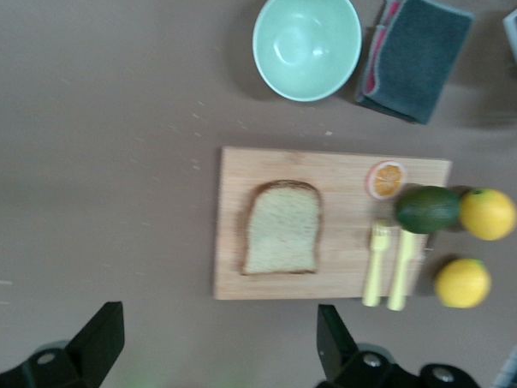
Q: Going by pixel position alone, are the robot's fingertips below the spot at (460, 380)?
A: Nope
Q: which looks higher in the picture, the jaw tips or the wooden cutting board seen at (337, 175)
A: The wooden cutting board seen at (337, 175)
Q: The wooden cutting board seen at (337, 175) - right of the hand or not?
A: Yep
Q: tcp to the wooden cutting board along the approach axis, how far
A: Approximately 30.1 centimetres
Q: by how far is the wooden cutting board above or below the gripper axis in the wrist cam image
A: Up: 4.8 centimetres
